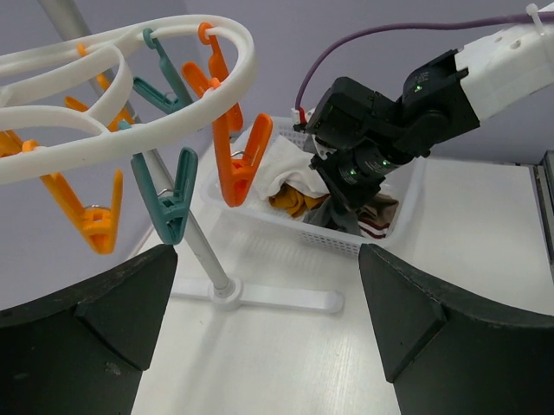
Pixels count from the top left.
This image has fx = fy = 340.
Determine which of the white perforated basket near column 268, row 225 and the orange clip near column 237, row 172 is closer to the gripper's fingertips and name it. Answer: the orange clip
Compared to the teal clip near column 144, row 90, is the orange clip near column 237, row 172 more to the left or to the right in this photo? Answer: right
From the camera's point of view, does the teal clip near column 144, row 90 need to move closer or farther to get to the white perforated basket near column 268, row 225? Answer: farther
